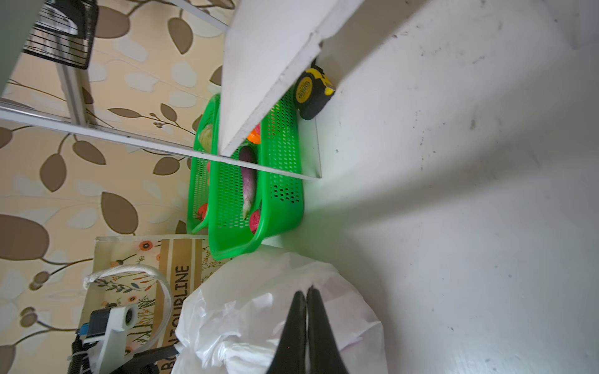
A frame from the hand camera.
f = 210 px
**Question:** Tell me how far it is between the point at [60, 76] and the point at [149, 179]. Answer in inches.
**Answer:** 14.0

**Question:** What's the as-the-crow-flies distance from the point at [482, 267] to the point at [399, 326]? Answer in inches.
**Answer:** 3.9

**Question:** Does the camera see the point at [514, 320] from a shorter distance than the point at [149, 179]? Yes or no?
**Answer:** yes

